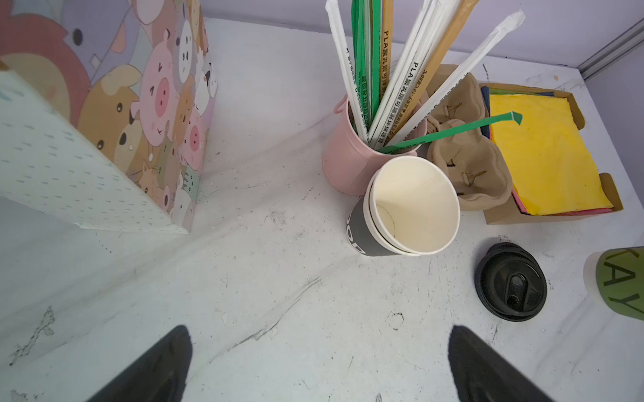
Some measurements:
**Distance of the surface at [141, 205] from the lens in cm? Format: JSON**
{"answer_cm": 19.9}

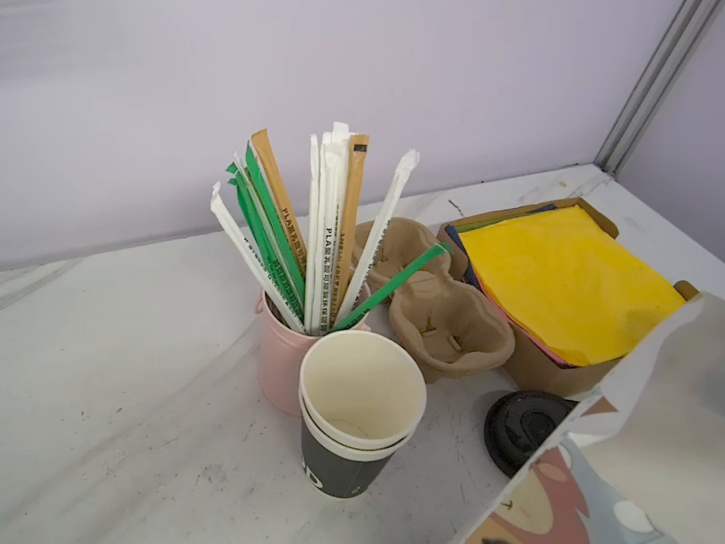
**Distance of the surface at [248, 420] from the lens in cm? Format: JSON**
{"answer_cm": 43.7}

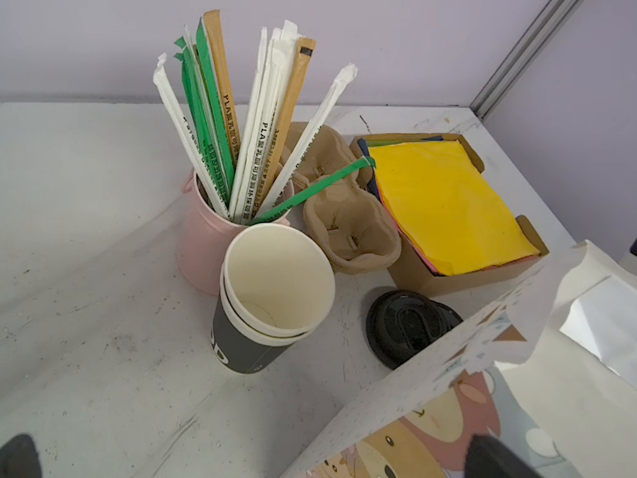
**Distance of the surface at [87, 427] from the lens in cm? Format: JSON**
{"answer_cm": 32.2}

